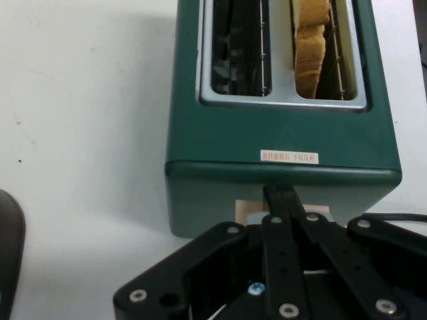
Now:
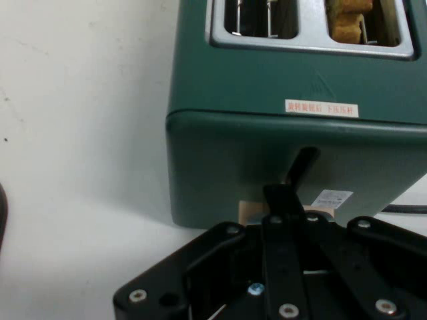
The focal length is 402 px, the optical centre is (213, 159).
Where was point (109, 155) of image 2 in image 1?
[113, 173]
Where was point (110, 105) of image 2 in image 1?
[112, 126]
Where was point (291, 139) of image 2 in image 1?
[266, 181]
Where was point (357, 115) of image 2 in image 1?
[317, 162]
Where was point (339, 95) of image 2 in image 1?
[304, 145]
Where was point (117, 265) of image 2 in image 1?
[123, 271]
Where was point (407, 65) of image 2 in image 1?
[361, 116]
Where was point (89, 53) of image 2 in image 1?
[91, 76]
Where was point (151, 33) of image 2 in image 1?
[147, 55]
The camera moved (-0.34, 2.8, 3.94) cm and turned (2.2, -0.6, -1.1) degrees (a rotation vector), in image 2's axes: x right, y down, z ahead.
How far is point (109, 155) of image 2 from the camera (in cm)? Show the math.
Match in image 1: (113, 173)
Lens distortion: small
Without the rotation = (113, 173) rotated by (-2.2, 0.6, 1.1) degrees = (117, 187)
Parallax in y = 187 - 155 = 32 px
Pixels from centre = 187 - 159 = 28 px
Depth = (focal length * move down - pixels from centre * move ahead) / parallax = (402 * 2.8 - 28 * 3.94) / 32 = (1125.6 - 110.32) / 32 = 1015.28 / 32 = 31.7 cm
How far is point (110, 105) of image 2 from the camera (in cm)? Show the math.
Match in image 1: (112, 126)
Lens distortion: small
Without the rotation = (112, 126) rotated by (-2.2, 0.6, 1.1) degrees = (117, 140)
Parallax in y = 140 - 105 = 35 px
Pixels from centre = 140 - 159 = -19 px
Depth = (focal length * move down - pixels from centre * move ahead) / parallax = (402 * 2.8 - (-19) * 3.94) / 35 = (1125.6 - (-74.86)) / 35 = 1200.46 / 35 = 34.3 cm
